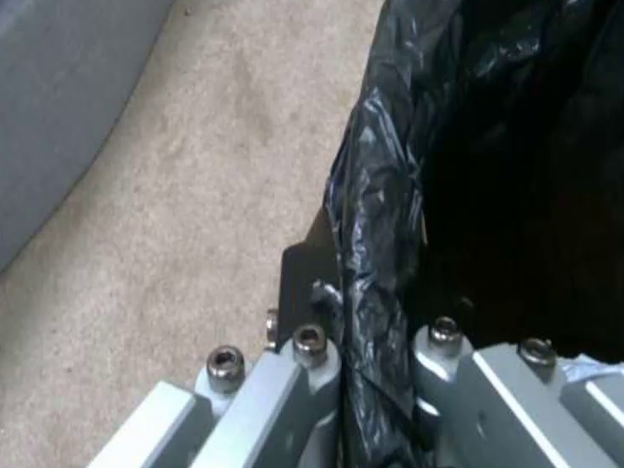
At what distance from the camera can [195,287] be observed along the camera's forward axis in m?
0.455

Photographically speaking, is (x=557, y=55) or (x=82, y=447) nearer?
(x=557, y=55)

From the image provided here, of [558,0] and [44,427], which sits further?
[44,427]

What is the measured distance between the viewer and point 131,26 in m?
0.591

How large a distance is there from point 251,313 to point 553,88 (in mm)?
315

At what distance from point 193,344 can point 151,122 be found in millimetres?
279

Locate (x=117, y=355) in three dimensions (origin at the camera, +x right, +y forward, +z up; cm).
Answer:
(-20.9, 43.2, -9.8)

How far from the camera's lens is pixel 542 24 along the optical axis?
190mm

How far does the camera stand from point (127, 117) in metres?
0.591

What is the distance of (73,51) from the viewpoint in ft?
1.628

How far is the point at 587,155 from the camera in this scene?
217mm

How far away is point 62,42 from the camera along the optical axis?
47.8 centimetres

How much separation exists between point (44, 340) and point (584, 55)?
0.523 metres

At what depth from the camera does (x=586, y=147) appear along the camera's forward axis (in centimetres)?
21.6

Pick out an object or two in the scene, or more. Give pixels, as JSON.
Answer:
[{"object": "black liner bag", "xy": [375, 215]}]

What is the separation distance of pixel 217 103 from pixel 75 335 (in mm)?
293

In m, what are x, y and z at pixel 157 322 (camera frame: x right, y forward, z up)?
(-0.170, 0.443, -0.073)

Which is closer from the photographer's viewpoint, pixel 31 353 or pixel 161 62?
pixel 31 353
